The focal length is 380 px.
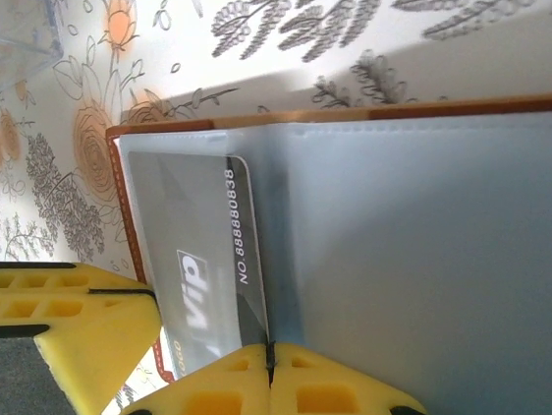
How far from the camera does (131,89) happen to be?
129mm

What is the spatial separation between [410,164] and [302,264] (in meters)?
0.03

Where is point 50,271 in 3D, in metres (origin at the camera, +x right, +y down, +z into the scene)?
(-0.083, 0.024, 0.137)

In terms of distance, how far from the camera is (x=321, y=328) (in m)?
0.09

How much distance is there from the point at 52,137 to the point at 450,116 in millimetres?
181

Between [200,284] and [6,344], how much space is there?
0.05 meters

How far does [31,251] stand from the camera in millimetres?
245

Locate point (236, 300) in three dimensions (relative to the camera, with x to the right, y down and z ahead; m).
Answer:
(-0.010, 0.024, 0.098)

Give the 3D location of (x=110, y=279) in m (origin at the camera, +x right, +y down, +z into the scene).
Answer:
(-0.061, 0.027, 0.138)

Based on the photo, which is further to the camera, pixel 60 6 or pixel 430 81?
pixel 60 6

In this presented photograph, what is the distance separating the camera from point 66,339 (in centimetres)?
10.4

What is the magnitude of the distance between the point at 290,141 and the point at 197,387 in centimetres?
5.1

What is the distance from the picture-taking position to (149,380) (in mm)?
173

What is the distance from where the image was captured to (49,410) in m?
0.11

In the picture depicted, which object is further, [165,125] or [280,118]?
[165,125]

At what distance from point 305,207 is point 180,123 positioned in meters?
0.05

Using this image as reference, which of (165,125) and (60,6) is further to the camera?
(60,6)

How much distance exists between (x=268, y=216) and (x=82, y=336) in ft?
0.23

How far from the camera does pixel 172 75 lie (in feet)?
0.37

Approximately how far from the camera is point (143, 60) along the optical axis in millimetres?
120

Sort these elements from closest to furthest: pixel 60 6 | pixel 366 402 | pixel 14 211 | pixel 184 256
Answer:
pixel 366 402
pixel 184 256
pixel 60 6
pixel 14 211

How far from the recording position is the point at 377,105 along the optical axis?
0.07m

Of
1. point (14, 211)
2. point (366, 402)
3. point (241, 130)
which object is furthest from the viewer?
point (14, 211)
